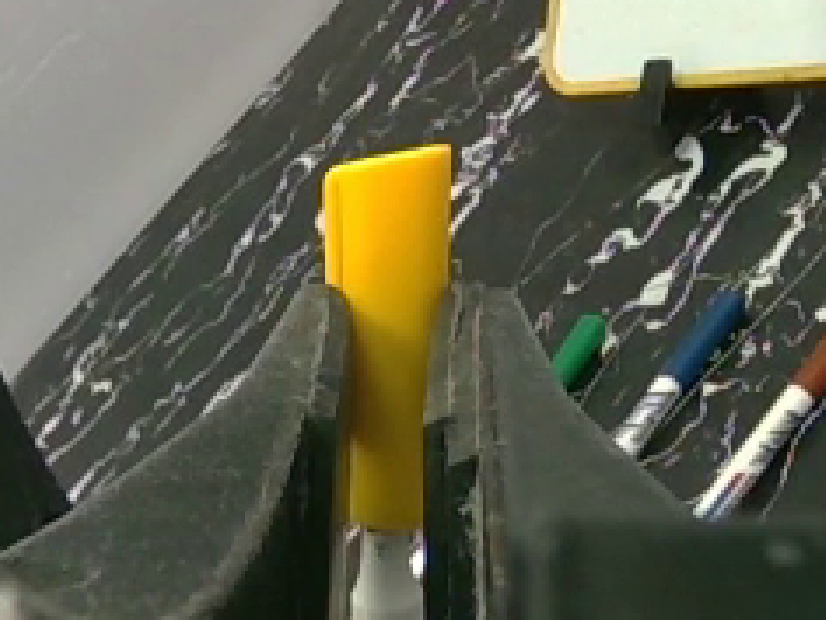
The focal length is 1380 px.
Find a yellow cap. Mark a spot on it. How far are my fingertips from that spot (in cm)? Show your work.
Where the fingertips would meet: pixel (406, 312), depth ≈ 14.9 cm
Yellow cap: pixel (390, 197), depth ≈ 14.1 cm
Forward = object depth − fingertip depth = 14.1 − 14.9 = -0.8 cm
Right of the fingertips ≈ -0.1 cm
Down from the fingertips ≈ -1.3 cm
Straight-line distance = √(forward² + right² + down²) = √((-0.8)² + (-0.1)² + (-1.3)²) = 1.5 cm
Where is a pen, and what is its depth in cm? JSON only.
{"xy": [810, 387], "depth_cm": 46.2}
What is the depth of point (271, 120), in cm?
88.3
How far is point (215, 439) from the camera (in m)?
0.097
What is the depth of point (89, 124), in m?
0.876
